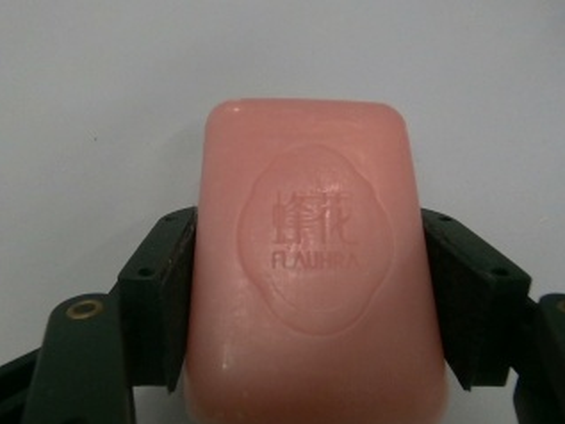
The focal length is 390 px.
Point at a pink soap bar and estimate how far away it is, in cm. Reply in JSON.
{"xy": [316, 353], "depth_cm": 7.3}
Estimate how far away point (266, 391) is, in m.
0.07
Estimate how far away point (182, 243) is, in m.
0.08
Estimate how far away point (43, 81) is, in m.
0.13
